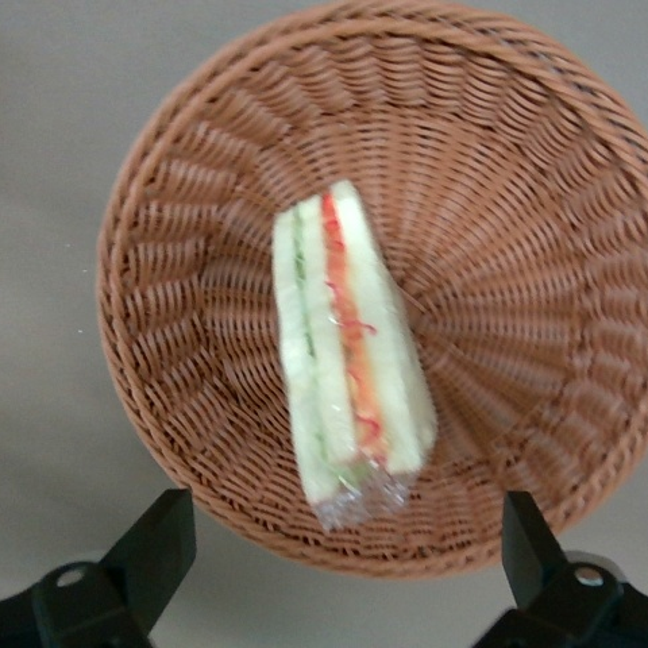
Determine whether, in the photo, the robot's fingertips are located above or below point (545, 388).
below
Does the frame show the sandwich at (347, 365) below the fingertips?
no
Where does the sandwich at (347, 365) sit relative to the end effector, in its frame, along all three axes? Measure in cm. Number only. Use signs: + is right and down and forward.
[-0.5, -2.9, +5.7]
